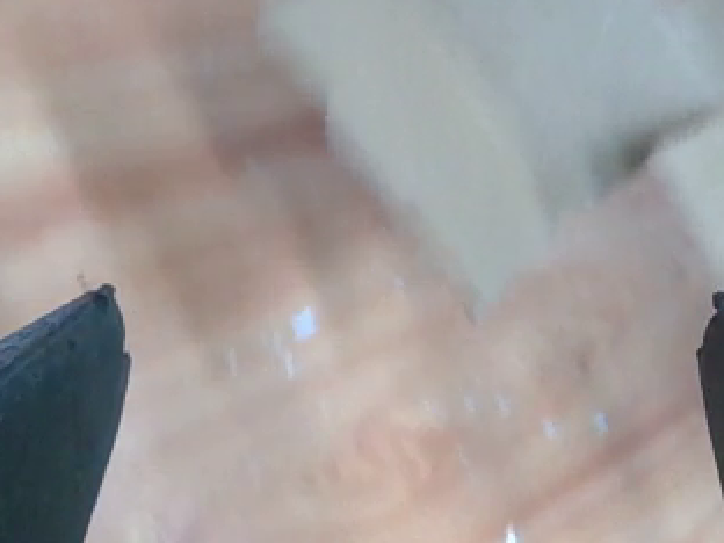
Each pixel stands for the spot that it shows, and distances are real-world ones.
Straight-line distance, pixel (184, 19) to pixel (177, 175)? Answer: Roughly 0.049 m.
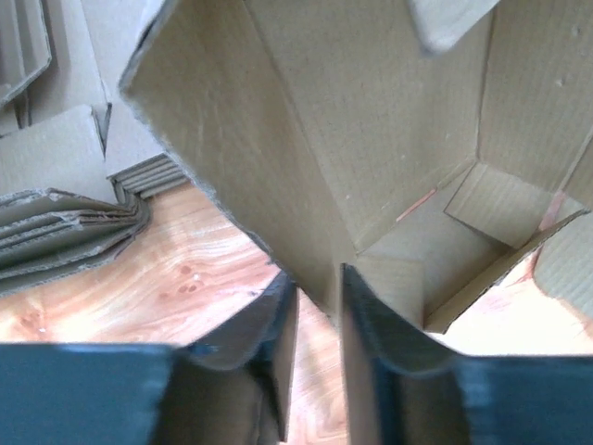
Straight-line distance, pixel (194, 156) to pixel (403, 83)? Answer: Roughly 0.096 m.
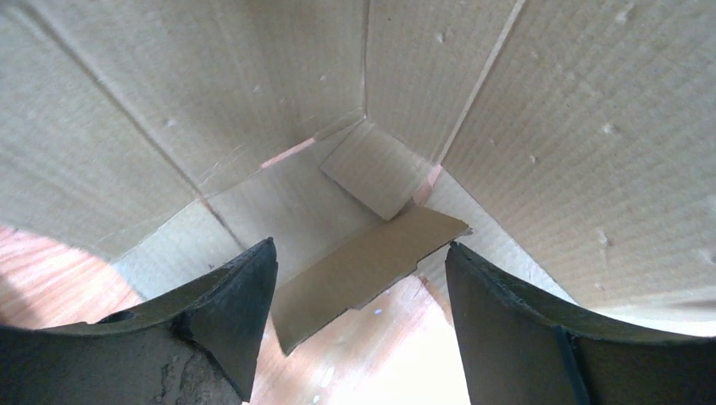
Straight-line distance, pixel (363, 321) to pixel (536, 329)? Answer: Roughly 0.115 m.
